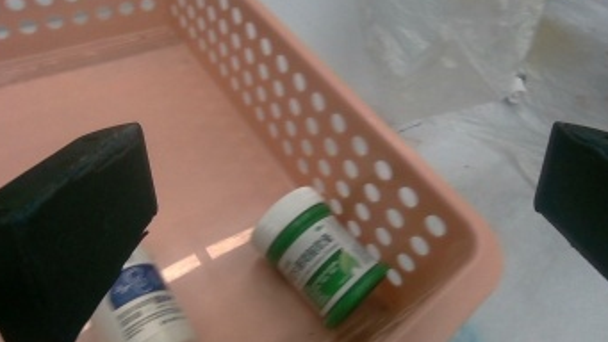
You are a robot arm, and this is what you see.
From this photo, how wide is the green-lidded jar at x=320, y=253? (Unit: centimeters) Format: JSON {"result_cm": 3.4}
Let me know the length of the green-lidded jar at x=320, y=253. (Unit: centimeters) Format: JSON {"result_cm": 5.5}
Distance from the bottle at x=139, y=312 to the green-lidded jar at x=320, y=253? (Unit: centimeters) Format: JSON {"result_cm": 7.2}
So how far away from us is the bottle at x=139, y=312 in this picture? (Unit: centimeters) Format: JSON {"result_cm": 14.3}
